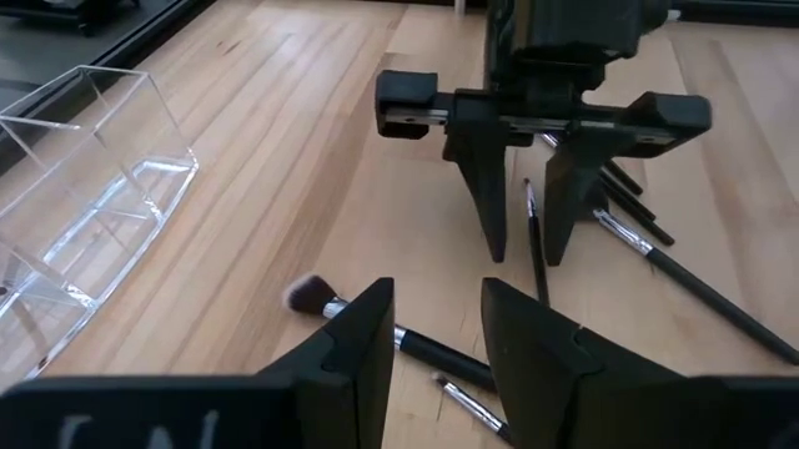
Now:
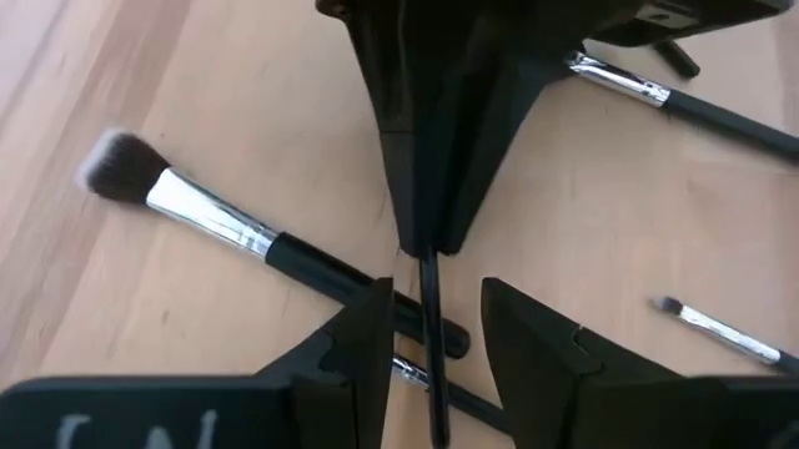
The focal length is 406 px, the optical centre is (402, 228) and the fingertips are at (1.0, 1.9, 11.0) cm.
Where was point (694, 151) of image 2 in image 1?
[674, 291]
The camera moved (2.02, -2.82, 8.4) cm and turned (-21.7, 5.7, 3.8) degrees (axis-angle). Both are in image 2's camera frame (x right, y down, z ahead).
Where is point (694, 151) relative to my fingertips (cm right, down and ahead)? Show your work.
Same point in image 1: (674, 291)
Lens distortion: small
Without the rotation = (674, 291) rotated by (21.7, -5.7, -3.8) degrees = (622, 120)
Parallax in x = 622 − 694 = -72 px
Pixels from centre = 622 − 402 = 220 px
Depth = (focal length × move right − pixels from centre × move ahead) ÷ parallax = (406 × 2.02 − 220 × 8.4) ÷ (-72) = (820.12 − 1848) ÷ (-72) = -1027.88 ÷ (-72) = 14.3 cm
Right of the camera = (x − centre x) × depth ÷ focal length = (694 − 402) × 14.3 ÷ 406 = 10.3 cm
Down from the camera = (y − centre y) × depth ÷ focal length = (151 − 228) × 14.3 ÷ 406 = -2.7 cm
Offset = (right, down, depth) − fingertips = (10.3, -2.7, 14.3) − (1.0, 1.9, 11.0) = (9.3, -4.6, 3.3) cm
Between the fingers? no
